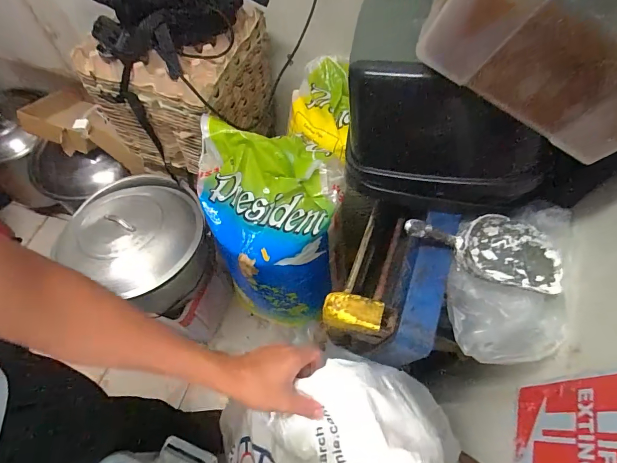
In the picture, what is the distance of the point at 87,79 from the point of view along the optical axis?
0.701 meters

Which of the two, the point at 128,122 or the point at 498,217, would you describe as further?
the point at 128,122

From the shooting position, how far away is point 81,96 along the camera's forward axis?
1.283 m

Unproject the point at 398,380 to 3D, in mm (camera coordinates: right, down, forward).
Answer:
(136, 227, 549)

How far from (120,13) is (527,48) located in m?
0.666

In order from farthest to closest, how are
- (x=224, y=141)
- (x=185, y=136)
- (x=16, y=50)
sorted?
(x=16, y=50), (x=185, y=136), (x=224, y=141)

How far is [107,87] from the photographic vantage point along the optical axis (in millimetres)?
701

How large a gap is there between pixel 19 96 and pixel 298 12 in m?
1.116

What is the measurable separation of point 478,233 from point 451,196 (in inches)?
2.94

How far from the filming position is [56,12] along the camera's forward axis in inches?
35.47

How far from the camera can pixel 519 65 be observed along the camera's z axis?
0.357 m

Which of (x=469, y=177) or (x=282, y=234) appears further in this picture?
(x=282, y=234)

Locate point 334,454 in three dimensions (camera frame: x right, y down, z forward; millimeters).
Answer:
(34, 291, 471)

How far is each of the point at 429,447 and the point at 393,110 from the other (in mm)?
469

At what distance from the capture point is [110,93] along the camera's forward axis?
0.707 meters

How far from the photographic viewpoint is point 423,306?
472mm

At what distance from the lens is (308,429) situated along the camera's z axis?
49.8 cm

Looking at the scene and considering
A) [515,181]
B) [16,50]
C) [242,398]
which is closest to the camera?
[242,398]

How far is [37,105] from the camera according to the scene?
40.10 inches

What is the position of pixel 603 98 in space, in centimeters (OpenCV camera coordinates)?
(28.5, -12.9, 34.8)

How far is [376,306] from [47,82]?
1.413 meters

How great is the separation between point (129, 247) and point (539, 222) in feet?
2.470

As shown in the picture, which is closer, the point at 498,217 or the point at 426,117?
the point at 426,117
